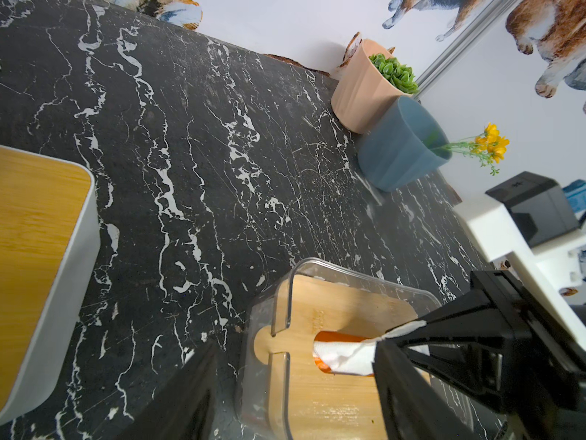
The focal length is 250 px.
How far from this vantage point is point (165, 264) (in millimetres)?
242

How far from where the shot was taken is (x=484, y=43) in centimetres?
61.8

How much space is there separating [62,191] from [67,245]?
0.032 meters

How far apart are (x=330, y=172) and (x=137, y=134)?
28.5 cm

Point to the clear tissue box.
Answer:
(336, 305)

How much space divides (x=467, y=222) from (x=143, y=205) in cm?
28.1

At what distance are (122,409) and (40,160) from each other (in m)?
0.169

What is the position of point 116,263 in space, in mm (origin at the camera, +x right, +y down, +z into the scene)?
(-156, 35, 223)

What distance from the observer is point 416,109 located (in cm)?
45.2

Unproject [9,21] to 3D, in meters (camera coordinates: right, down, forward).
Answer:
(-0.306, -0.201, 0.270)

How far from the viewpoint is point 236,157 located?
1.124 ft

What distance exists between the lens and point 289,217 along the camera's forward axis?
343 millimetres

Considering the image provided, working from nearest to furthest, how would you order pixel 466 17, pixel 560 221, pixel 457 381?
pixel 560 221 < pixel 457 381 < pixel 466 17

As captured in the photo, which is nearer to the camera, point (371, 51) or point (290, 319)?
point (290, 319)

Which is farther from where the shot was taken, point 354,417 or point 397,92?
point 397,92

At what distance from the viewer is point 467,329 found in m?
0.181

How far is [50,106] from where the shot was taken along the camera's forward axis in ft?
0.829

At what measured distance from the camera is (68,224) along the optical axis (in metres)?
0.139
